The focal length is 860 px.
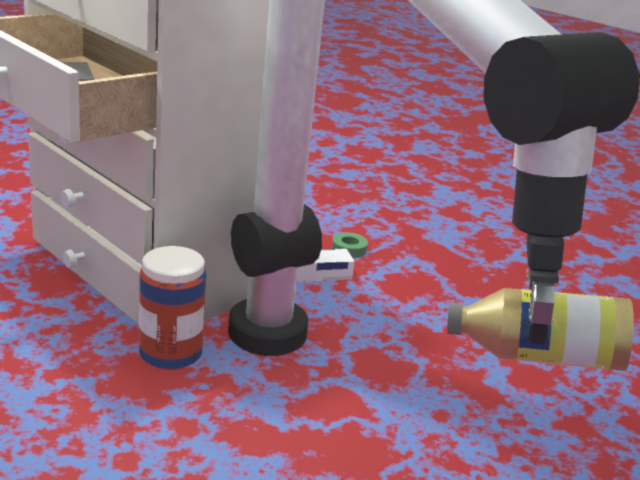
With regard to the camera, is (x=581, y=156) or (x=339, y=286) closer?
(x=581, y=156)

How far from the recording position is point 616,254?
1642mm

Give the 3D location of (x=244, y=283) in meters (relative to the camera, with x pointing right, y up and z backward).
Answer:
(-0.115, -0.066, -1.313)

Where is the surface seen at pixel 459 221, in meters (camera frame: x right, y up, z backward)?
(0.276, 0.037, -1.703)

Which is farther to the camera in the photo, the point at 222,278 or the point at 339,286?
the point at 339,286

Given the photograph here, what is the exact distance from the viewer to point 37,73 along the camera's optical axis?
1.046m

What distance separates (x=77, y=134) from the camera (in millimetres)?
1027

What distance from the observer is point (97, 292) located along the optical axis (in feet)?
4.340

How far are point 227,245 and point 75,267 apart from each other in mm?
262

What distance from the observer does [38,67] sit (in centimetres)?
104.0

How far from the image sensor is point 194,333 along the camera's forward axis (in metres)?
1.152

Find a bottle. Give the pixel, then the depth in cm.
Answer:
(568, 336), 77.4 cm

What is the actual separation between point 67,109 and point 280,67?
25.9cm

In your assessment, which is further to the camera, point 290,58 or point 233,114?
point 233,114

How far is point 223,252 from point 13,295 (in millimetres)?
327

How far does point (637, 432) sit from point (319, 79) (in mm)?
1590

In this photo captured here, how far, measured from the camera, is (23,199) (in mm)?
1586

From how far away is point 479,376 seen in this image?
122.7cm
